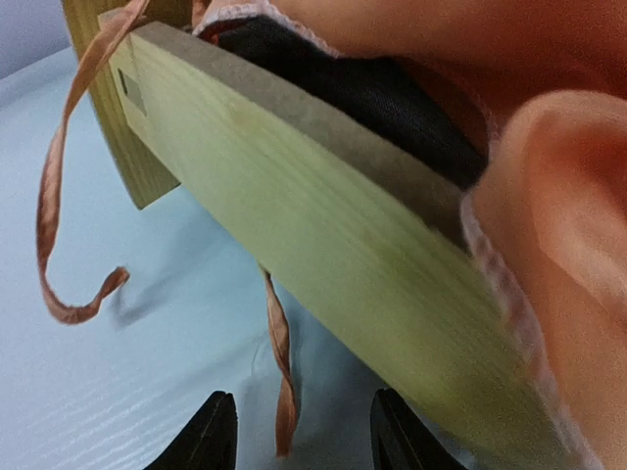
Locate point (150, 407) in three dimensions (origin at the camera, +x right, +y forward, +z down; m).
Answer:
(-0.060, 0.109, 0.066)

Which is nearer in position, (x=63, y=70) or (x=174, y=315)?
(x=174, y=315)

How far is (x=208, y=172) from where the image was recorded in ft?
0.271

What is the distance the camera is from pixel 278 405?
11.5 centimetres

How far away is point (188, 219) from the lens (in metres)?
0.162

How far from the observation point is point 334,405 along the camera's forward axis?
4.56 inches

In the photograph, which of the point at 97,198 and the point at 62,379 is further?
the point at 97,198

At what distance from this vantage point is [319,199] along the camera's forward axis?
2.17 inches

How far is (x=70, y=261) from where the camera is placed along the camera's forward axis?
0.142 metres

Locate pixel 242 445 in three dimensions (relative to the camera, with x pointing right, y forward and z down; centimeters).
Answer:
(-2.3, 10.5, 7.6)

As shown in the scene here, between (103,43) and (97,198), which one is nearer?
(103,43)

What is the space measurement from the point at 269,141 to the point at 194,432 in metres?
0.068

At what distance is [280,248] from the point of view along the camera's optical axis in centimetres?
7.6

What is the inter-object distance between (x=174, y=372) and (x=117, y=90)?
0.113 meters

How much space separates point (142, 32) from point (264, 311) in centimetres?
11.1

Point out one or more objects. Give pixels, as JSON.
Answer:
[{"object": "loose orange ribbon tie", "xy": [284, 392]}]

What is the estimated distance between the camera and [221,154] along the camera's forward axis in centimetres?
7.1

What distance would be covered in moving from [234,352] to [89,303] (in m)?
0.073
